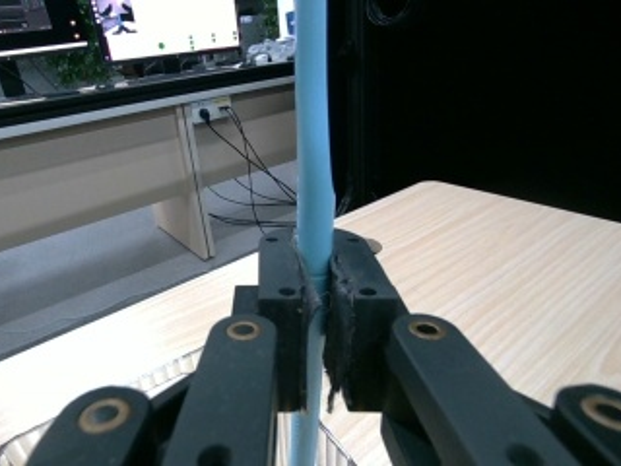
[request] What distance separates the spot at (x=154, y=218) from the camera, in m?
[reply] 2.37 meters
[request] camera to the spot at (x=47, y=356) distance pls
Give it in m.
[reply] 0.37 meters
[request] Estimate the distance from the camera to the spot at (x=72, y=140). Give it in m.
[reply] 1.38 meters
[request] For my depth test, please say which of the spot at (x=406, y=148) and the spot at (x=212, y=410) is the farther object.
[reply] the spot at (x=406, y=148)
